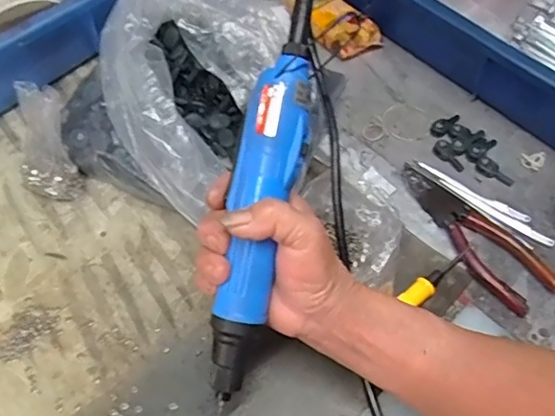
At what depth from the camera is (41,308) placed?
40.3 centimetres

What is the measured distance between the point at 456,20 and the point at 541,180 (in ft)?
0.516

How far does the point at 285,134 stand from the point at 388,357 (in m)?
0.146

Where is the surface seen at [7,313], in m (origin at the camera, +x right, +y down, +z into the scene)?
(-0.200, 0.078, 0.400)

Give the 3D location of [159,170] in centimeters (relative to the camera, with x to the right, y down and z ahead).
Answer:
(-9.0, -2.9, 41.0)

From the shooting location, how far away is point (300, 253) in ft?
1.009

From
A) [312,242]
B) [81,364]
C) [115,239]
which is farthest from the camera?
[115,239]

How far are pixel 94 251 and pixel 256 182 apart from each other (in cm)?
17.8

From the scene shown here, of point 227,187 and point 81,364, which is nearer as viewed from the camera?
point 227,187

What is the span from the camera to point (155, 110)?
408 millimetres

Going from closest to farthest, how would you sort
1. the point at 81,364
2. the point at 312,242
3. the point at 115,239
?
the point at 312,242 < the point at 81,364 < the point at 115,239

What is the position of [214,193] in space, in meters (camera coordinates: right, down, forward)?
(-0.040, -0.009, 0.338)

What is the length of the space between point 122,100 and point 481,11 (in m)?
0.408

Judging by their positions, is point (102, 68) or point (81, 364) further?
point (102, 68)

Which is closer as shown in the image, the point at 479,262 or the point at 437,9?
the point at 479,262

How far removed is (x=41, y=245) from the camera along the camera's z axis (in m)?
0.431

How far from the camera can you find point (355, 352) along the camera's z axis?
32.6 centimetres

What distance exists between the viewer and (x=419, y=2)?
48.3 centimetres

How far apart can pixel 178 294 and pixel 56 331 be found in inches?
3.57

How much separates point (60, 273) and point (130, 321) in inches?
2.74

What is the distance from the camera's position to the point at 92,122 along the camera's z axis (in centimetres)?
44.3

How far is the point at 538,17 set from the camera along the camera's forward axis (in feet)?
1.790

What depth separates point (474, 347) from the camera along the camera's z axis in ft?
1.028
